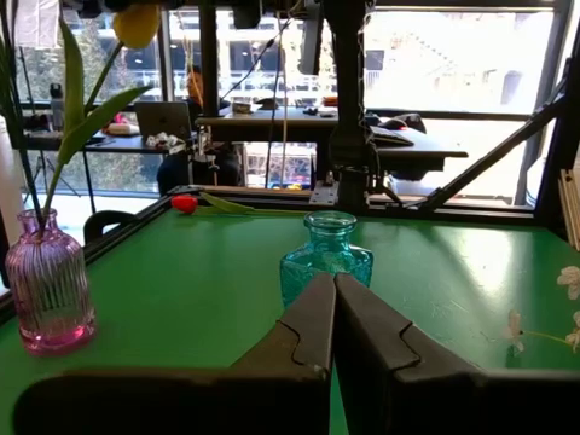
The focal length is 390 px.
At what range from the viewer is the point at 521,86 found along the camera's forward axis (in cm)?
328.9

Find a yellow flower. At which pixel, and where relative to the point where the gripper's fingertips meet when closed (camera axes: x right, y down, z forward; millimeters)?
(139, 23), offset (-151, -199, 253)

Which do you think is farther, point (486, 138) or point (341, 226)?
point (486, 138)

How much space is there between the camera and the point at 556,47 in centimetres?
314.6

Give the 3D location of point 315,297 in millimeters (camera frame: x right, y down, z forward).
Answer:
(6, 18, 85)

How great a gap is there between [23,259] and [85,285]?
0.183 ft

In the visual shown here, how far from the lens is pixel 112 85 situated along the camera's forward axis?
11.239 ft

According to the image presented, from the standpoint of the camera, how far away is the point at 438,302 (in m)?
0.464

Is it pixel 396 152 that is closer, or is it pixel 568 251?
pixel 568 251

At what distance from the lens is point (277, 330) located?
7.0cm

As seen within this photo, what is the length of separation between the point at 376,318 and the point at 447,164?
1.205 m

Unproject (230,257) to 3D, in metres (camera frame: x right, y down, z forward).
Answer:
(-0.086, 0.059, 0.567)

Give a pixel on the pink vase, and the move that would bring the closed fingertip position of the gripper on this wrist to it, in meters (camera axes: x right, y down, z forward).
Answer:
[48,280], offset (-0.226, 0.036, 0.239)

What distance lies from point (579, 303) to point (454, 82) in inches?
130.26

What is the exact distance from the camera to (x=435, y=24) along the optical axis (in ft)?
10.533

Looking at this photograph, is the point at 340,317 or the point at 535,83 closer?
the point at 340,317

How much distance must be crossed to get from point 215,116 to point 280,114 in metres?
0.192

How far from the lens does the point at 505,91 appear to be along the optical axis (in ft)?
10.872

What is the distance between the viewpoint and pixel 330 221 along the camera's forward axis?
34.7cm
